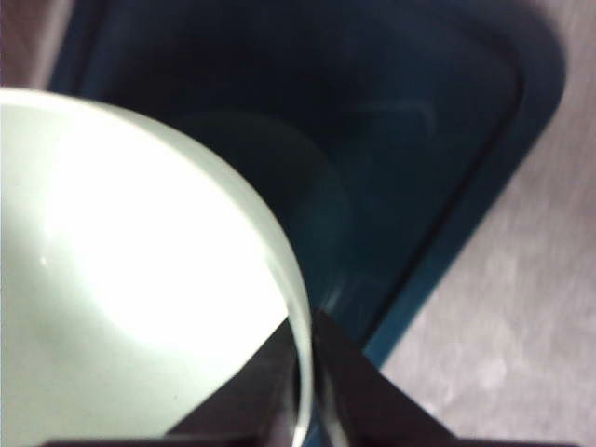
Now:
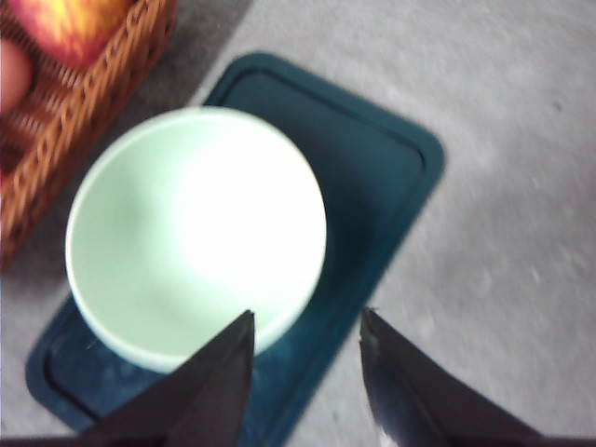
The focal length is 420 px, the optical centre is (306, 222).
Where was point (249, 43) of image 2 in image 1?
out of view
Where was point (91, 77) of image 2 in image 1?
out of view
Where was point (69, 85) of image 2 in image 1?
out of view
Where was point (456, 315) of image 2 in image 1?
[545, 354]
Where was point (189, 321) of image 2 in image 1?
[114, 390]
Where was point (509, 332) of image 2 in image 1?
out of view
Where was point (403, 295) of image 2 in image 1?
[457, 322]
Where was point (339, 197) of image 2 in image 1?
[348, 159]
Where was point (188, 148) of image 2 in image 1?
[22, 116]
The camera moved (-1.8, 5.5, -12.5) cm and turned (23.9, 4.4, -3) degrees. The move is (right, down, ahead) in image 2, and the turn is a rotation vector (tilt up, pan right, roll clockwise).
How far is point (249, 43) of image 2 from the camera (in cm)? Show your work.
In image 1: out of view, so can't triangulate
Depth by eye ≈ 30.0 cm
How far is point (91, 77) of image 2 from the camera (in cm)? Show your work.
In image 1: out of view, so can't triangulate
Depth by eye ≈ 23.2 cm
